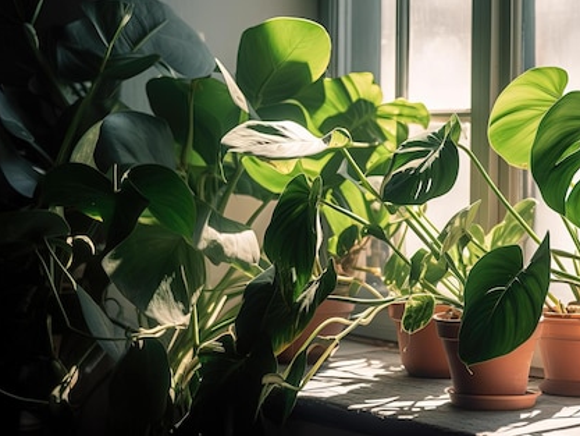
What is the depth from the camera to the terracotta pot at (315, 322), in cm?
191.4
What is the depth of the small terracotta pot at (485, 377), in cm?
151.6
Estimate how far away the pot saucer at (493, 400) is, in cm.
150.9
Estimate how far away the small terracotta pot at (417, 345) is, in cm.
177.0
